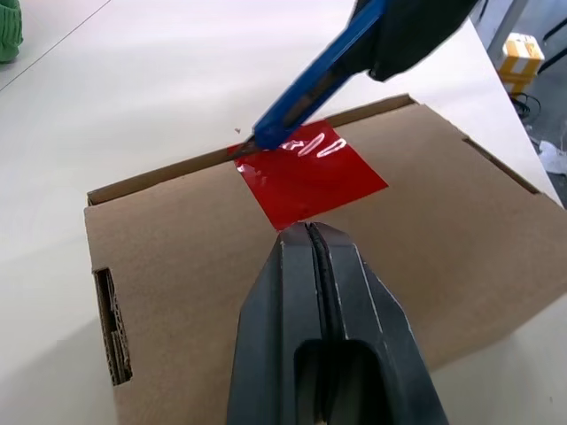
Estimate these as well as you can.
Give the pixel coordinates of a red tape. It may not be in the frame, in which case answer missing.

[309, 174]

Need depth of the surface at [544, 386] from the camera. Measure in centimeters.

about 13.0 cm

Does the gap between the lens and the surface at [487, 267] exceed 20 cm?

no

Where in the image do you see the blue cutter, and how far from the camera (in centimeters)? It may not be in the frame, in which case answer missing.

[313, 88], 12.9 cm

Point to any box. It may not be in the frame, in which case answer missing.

[444, 229]

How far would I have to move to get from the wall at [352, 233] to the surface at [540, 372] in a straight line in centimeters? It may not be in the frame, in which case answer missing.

missing

